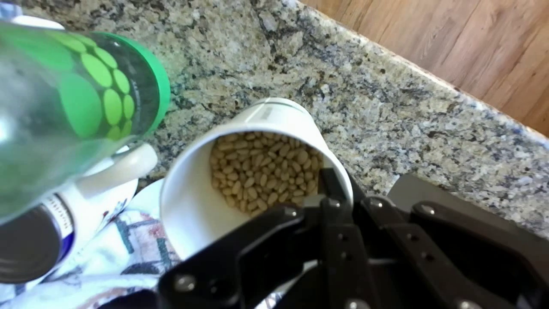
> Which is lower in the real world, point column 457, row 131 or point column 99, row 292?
point column 457, row 131
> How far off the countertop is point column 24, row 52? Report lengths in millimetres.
166 mm
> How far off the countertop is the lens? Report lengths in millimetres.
302 mm
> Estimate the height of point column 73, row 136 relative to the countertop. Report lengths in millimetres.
156 mm
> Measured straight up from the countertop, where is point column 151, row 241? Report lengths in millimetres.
36 mm
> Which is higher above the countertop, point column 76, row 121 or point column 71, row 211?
point column 76, row 121
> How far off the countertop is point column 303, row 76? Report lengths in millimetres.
0 mm
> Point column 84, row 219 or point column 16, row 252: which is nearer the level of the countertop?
point column 84, row 219
